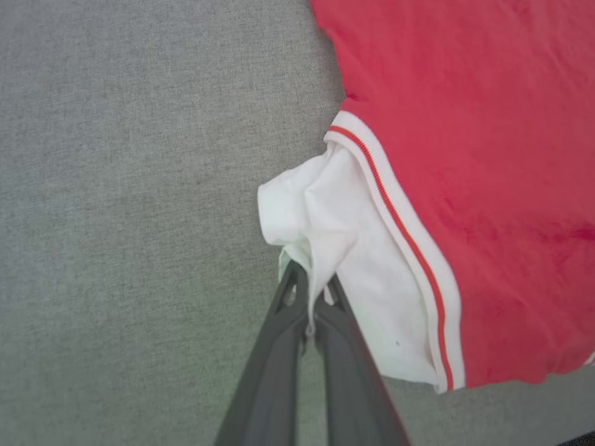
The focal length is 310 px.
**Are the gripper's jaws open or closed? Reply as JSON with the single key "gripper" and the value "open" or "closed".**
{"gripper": "closed"}

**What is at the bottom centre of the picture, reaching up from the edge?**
The dark gripper fingers

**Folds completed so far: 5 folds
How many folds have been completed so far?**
5 folds

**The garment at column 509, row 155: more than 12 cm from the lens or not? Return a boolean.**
true

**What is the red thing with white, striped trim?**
It is a piece of fabric that looks like a garment.

